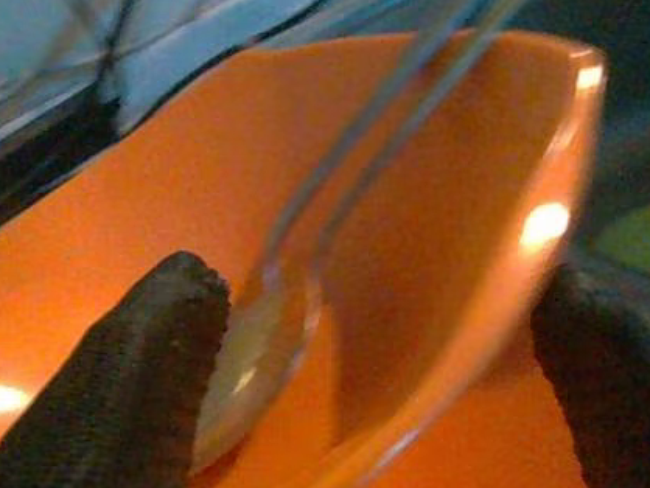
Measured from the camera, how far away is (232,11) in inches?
18.16

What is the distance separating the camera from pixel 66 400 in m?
0.067

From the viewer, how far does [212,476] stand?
0.154 meters

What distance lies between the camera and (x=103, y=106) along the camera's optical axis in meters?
0.448

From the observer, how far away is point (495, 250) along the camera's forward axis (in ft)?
0.295

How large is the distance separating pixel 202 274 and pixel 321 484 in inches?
1.46

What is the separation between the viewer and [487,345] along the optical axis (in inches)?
3.27

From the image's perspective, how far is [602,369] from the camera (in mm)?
79

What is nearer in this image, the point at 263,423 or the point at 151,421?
the point at 151,421

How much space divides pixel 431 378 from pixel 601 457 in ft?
0.080

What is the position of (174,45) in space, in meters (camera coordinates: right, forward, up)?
(-0.111, 0.465, 0.147)

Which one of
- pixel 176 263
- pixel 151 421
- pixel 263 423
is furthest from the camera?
pixel 263 423

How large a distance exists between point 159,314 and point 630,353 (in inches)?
2.29

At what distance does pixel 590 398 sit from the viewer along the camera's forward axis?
0.272ft

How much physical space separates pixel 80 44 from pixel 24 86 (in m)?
0.053

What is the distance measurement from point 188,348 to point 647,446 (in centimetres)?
5.8

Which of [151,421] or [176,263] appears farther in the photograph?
[176,263]

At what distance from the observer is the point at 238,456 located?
0.155 m

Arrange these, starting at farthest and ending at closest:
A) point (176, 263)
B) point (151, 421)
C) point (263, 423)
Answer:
point (263, 423), point (176, 263), point (151, 421)

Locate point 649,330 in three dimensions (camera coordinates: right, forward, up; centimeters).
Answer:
(3.8, 7.4, -1.0)

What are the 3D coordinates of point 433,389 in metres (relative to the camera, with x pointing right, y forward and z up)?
(0.014, 0.080, -0.019)

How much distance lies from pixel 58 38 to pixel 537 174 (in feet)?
1.405
